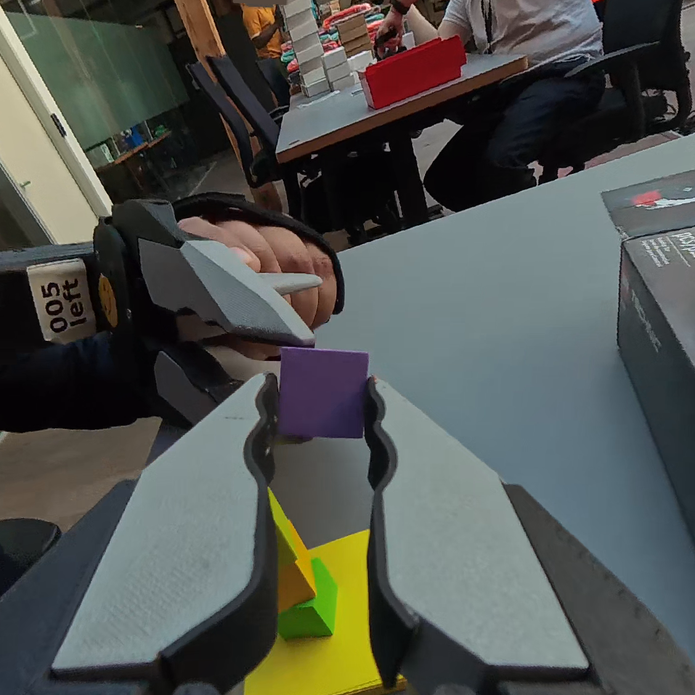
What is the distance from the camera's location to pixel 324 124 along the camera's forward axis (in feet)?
5.95

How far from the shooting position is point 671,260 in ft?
0.89

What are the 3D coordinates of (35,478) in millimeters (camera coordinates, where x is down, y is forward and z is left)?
(552, 1913, 1282)

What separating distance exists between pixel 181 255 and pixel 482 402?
0.719ft

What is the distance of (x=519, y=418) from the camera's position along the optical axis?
11.90 inches

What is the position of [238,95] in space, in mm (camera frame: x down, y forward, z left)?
(-808, 1818, 371)

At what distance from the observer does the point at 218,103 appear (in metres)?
2.88

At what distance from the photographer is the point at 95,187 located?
13.357ft

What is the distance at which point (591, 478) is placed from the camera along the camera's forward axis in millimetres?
250

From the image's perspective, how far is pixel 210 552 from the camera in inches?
2.90

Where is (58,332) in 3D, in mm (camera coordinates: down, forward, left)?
(-5, 242, 142)

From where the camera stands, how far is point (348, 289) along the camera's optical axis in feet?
1.80

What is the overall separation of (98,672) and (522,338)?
1.181 ft

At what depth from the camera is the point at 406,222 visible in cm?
182.8
